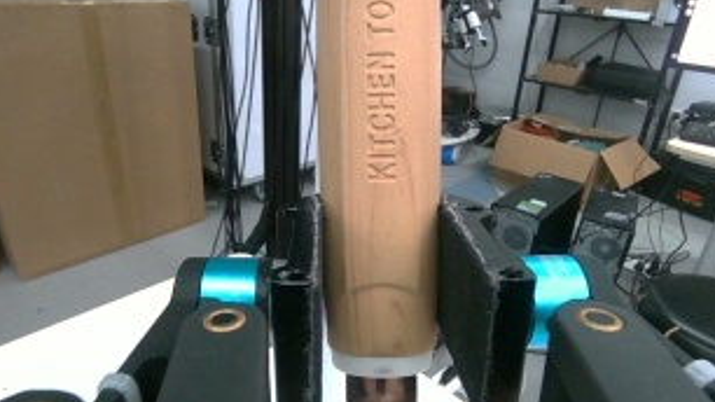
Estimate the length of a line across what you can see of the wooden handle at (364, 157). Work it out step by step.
Real size ≈ 2.3 cm
Edge pixels: (321, 157), (438, 157)
Apparent size = 438 − 321 = 117 px
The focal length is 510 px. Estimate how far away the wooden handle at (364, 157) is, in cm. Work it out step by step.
Depth = focal length × real size ÷ apparent size = 510 × 2.3 ÷ 117 = 10.0 cm
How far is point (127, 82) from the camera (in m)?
1.76
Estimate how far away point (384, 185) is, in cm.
9.6
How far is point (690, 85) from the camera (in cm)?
254.1
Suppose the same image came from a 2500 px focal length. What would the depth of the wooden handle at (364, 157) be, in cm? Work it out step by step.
Depth = focal length × real size ÷ apparent size = 2500 × 2.3 ÷ 117 = 49.1 cm
